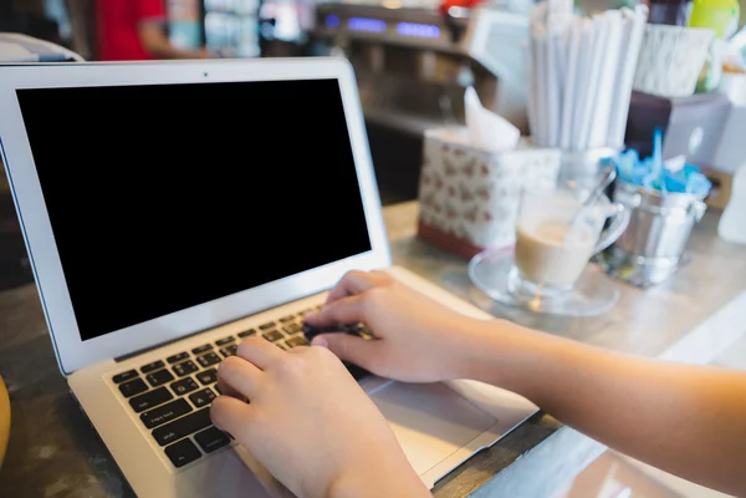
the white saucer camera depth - 29.7 in
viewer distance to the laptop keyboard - 21.8 in
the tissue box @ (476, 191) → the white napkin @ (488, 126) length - 2.7 in
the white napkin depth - 30.3 in
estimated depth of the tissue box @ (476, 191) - 31.0 in
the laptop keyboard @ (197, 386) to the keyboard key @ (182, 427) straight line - 1.6 in
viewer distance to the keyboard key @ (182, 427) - 20.5 in
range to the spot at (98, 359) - 22.2 in
